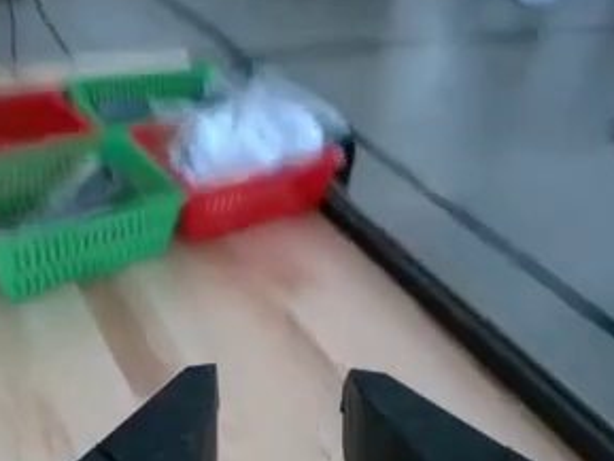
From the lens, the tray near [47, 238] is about 17.0in away.
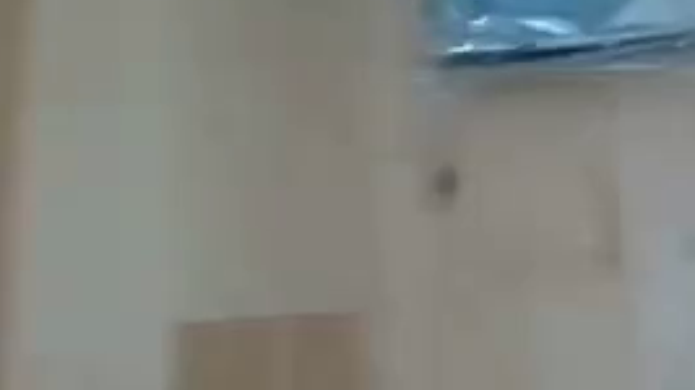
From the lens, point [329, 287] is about 6.5in away.
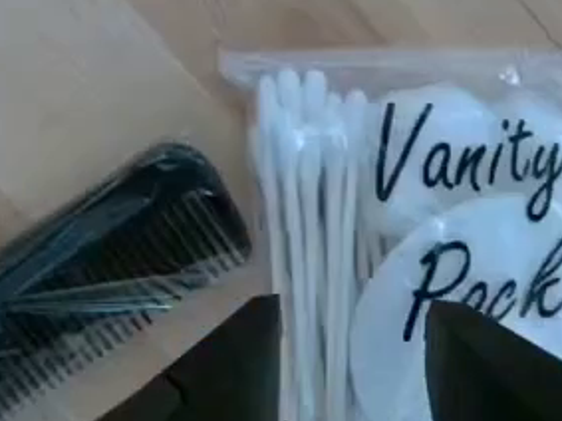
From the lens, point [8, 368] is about 5.1in away.
